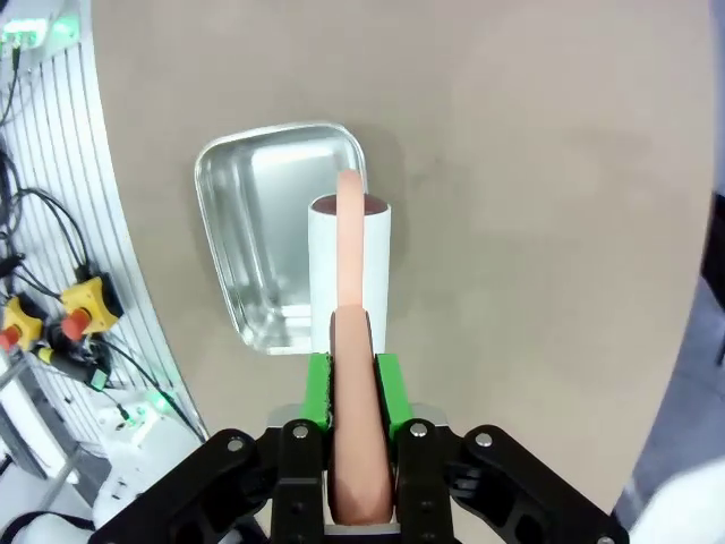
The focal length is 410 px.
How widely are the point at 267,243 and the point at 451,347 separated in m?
0.20

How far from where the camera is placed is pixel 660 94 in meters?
0.27

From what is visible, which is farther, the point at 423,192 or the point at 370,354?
the point at 423,192

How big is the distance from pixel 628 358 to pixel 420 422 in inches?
15.89

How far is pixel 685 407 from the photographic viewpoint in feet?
4.75

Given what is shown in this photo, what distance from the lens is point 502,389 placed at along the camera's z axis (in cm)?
42.0

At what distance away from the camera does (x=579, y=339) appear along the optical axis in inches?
15.23

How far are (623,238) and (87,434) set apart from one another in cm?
104.8

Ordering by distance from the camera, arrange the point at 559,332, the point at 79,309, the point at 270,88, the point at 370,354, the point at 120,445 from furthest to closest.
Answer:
1. the point at 120,445
2. the point at 79,309
3. the point at 559,332
4. the point at 270,88
5. the point at 370,354

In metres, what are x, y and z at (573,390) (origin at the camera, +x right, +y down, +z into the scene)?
(0.240, 0.127, 0.417)

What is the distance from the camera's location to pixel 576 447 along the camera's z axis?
1.506ft

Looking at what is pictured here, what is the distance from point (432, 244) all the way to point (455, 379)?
15.3 centimetres

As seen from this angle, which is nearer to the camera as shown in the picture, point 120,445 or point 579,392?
point 579,392

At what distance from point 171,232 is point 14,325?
51.4 cm

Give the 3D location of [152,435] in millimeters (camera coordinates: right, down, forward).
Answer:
(-372, 274, 622)

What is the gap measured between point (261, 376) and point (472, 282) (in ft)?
0.80

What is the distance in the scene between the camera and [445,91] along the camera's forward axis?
297mm

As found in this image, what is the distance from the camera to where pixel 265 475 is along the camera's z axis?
3.95 inches

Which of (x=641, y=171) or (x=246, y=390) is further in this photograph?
(x=246, y=390)

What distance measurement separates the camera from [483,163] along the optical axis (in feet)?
1.05

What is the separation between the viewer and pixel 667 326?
0.37 metres

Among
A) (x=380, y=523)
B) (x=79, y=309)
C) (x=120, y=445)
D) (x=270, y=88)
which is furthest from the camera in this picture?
(x=120, y=445)

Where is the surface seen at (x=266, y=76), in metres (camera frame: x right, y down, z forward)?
(-0.079, -0.166, 0.302)
